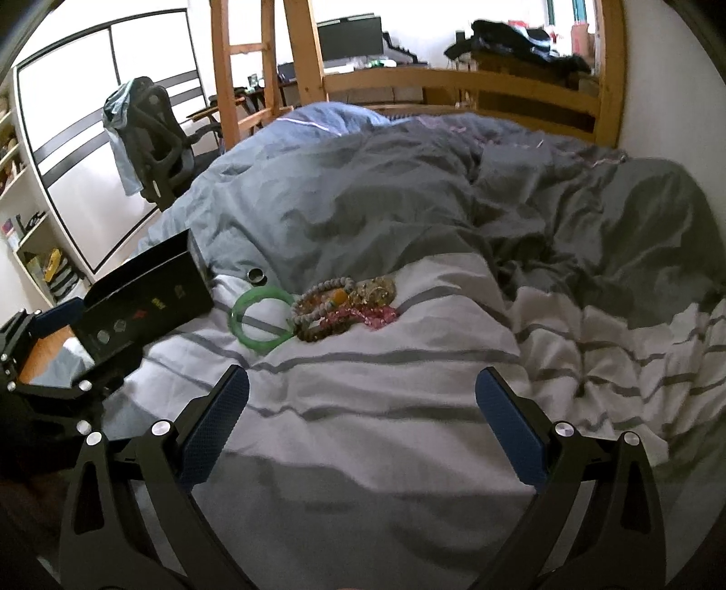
[request] i need the depth for the spot at (291, 167)
I need it in cm. Answer in JSON.
[reply] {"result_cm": 40.4}
[request] how far away is the open black box at (150, 295) from the camera in this shot
I need it in cm. Answer in JSON.
[reply] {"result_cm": 21.9}
[request] Which is further off, the spot at (388, 55) or the spot at (424, 463)? Answer in JSON.
[reply] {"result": "spot at (388, 55)"}
